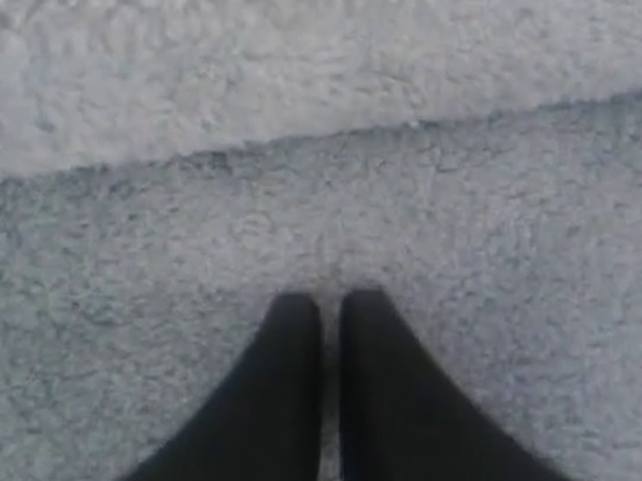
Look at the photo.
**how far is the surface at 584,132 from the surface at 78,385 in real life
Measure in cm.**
8.0 cm

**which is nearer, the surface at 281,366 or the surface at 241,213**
the surface at 281,366

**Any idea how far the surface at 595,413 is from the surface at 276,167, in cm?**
5.7 cm

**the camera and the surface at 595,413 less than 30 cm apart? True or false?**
true

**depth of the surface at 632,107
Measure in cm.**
12.0 cm

